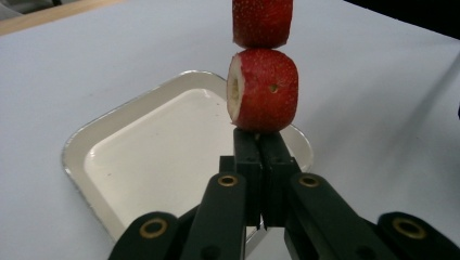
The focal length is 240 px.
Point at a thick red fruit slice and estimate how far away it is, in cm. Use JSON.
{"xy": [263, 79], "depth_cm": 7.8}
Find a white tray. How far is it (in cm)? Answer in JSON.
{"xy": [141, 155], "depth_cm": 19.2}
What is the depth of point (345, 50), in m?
0.308
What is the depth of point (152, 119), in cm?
21.6
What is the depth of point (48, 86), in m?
0.242
